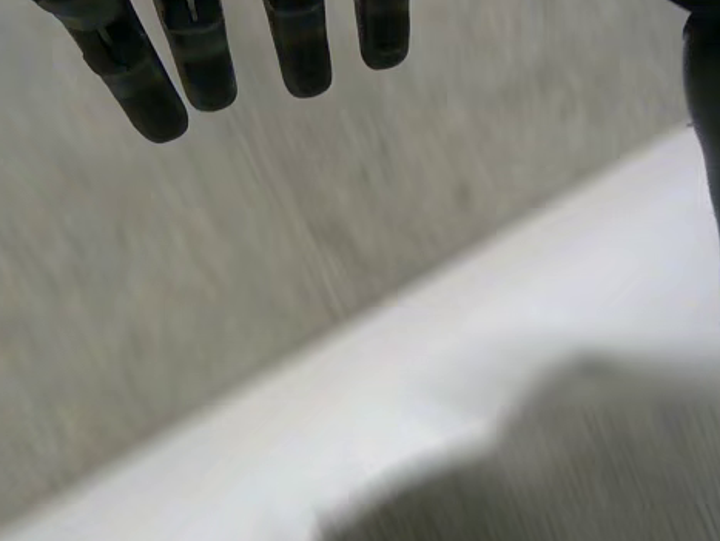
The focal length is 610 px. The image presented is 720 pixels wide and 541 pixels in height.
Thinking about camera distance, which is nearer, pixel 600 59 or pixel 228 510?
pixel 228 510

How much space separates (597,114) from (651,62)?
0.450ft

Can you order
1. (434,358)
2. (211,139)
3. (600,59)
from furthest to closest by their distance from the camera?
(600,59) → (211,139) → (434,358)

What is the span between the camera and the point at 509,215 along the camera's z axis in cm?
79.5

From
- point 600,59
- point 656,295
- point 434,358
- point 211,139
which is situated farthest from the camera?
point 600,59

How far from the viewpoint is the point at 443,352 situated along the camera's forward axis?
0.54 meters

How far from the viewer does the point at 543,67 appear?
2.642 ft

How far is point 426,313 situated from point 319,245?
0.15m

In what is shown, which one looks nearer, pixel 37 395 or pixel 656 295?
pixel 656 295

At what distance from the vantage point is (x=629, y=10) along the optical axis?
860 mm

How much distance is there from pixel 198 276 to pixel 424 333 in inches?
9.63

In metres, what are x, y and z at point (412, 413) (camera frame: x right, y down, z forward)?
(0.040, 0.109, 0.457)

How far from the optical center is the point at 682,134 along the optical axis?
2.855 ft

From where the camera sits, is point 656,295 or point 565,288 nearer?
point 656,295

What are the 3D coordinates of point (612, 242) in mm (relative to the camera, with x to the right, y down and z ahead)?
(254, -28, 592)

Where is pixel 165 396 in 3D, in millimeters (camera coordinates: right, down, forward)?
(-201, 132, 637)

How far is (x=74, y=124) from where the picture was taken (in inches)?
23.36

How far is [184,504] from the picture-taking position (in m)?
0.49

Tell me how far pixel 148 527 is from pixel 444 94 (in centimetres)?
56.7

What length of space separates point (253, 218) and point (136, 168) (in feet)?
0.41

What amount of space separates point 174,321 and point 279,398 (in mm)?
137

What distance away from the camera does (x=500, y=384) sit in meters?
0.43

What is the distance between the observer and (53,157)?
588 millimetres
